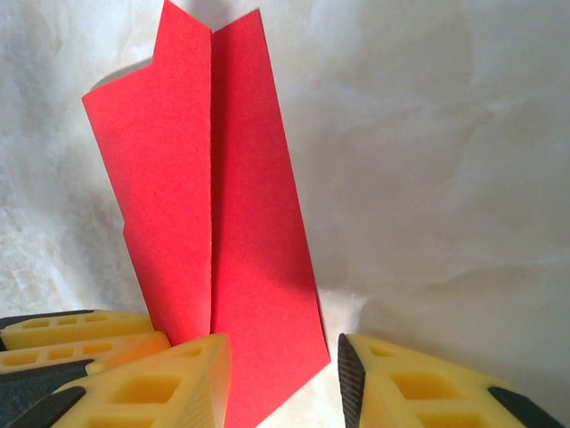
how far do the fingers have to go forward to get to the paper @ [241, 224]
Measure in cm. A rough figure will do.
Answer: roughly 3cm
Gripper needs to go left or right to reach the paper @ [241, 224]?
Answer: left
